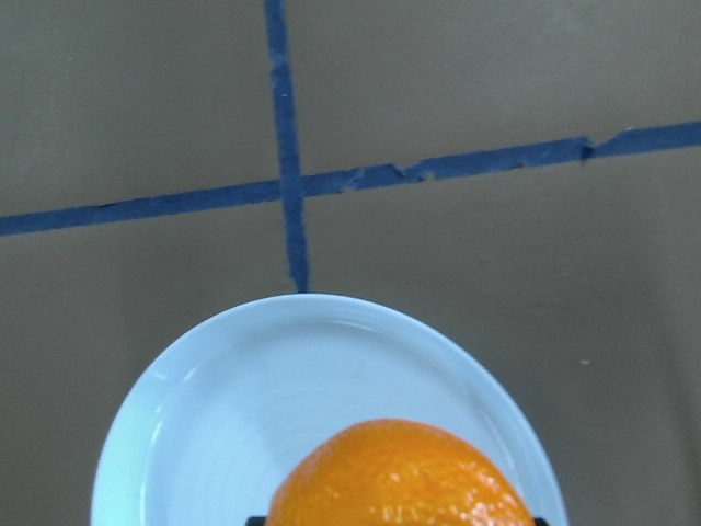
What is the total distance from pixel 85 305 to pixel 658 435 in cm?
25.3

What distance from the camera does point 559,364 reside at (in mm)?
200

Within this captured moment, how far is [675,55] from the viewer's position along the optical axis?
203 mm

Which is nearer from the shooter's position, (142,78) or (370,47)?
(370,47)

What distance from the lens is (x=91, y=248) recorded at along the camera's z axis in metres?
0.25

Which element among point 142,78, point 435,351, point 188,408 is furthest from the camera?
point 142,78

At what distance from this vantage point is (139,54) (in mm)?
250

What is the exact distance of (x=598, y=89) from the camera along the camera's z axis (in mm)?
207

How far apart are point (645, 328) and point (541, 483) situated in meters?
0.07

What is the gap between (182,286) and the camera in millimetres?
235

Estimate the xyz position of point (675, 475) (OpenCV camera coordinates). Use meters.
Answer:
(0.121, 0.080, 0.188)

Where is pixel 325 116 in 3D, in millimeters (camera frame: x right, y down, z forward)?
(-12, -65, 229)

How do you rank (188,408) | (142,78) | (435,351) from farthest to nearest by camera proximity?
1. (142,78)
2. (188,408)
3. (435,351)

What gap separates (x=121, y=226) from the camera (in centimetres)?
24.4

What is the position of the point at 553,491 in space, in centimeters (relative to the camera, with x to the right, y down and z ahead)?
(7.1, 8.0, 17.7)

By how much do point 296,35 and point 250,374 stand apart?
6.13 inches

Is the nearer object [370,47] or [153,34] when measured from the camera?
[370,47]

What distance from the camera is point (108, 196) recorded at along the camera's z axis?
24.6 centimetres

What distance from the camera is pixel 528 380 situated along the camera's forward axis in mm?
201

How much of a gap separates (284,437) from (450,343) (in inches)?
3.27

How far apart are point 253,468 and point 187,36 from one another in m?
0.20

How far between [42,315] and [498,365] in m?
0.22

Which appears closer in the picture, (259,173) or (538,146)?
(538,146)
